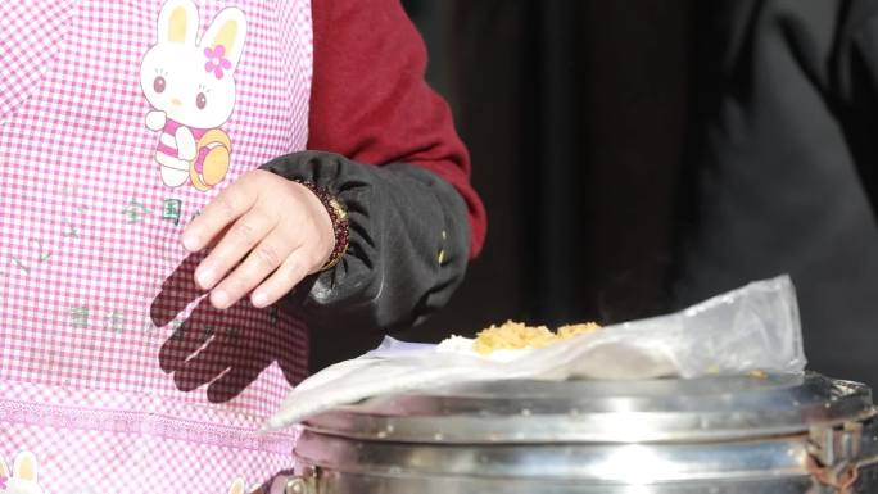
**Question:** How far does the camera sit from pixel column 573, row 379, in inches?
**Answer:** 53.6 in

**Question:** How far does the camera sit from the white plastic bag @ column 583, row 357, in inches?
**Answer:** 53.3 in

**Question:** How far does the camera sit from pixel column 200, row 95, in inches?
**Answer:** 64.9 in

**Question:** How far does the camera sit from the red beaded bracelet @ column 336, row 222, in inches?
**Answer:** 63.5 in

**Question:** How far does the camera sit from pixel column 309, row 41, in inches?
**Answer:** 69.8 in

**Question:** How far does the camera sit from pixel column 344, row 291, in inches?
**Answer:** 64.7 in

